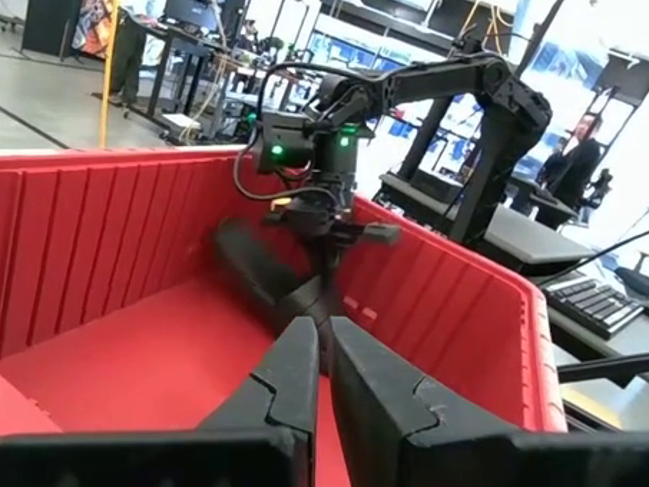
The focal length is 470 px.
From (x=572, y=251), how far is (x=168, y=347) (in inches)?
51.40

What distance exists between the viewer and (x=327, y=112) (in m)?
0.546

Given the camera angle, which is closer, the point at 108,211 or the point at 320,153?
the point at 108,211

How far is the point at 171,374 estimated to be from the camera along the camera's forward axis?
450mm

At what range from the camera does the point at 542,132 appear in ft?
2.105

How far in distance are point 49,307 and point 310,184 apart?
321 millimetres

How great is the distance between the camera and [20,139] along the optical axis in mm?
2948

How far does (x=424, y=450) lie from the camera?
5.6 cm

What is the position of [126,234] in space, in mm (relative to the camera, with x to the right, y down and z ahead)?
(-200, -10, 452)

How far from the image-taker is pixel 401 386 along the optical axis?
0.073 metres

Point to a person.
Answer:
(579,151)

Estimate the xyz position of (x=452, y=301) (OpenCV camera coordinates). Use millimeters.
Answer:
(152, 70, 576)

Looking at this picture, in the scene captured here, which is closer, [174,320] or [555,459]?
[555,459]

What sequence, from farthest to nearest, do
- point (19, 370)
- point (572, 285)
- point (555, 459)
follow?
1. point (572, 285)
2. point (19, 370)
3. point (555, 459)

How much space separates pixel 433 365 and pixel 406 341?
0.147ft

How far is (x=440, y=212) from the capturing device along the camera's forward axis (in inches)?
47.80

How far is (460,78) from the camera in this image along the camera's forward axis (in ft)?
1.919

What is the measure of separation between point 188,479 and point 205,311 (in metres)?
0.549
